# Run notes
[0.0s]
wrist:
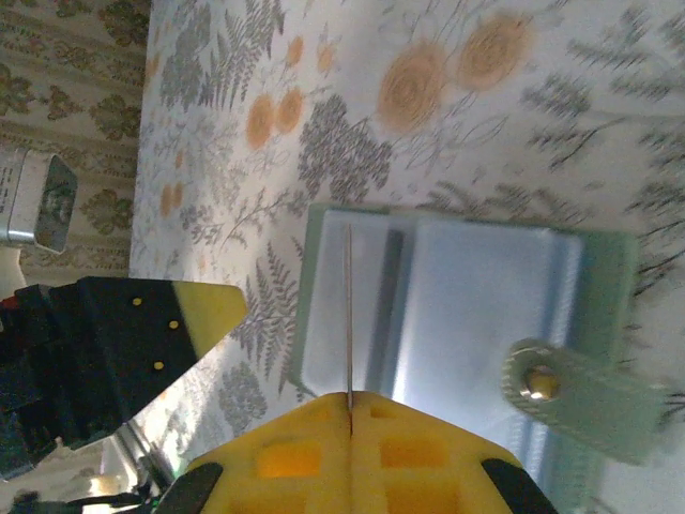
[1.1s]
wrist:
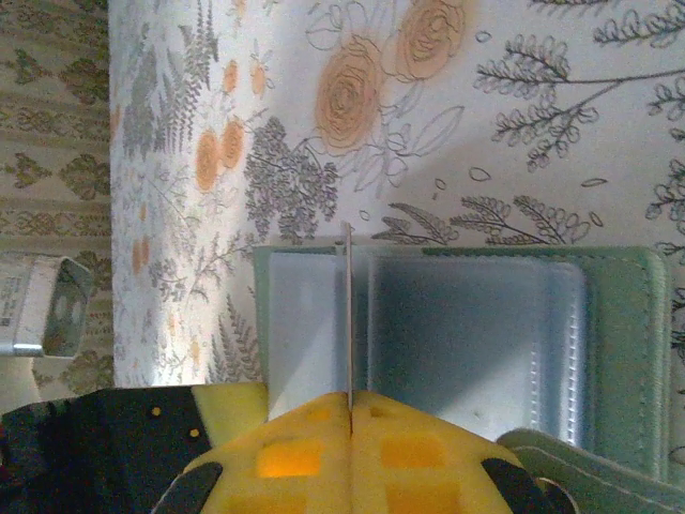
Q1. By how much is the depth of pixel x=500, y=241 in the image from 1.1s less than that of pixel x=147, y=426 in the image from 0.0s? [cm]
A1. 37.0 cm.

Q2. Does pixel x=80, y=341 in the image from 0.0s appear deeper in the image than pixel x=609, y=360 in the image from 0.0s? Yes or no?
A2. Yes.

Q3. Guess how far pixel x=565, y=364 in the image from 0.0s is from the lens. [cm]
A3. 10.9 cm.

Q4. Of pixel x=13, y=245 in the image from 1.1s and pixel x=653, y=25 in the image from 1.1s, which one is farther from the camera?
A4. Pixel x=13, y=245 in the image from 1.1s.

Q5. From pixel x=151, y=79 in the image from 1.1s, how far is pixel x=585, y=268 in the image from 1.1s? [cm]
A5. 41.6 cm.

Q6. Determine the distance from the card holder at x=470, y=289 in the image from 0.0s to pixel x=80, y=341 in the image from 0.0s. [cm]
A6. 15.1 cm.

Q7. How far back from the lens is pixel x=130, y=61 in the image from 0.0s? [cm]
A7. 63.3 cm.

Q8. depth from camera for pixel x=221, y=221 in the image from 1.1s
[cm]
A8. 25.3 cm.

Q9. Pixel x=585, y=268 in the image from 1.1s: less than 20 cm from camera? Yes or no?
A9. Yes.

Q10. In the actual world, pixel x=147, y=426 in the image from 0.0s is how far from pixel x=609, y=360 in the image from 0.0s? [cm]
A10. 49.8 cm.

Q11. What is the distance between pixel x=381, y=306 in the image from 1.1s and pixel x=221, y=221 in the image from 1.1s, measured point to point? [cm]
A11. 15.9 cm.

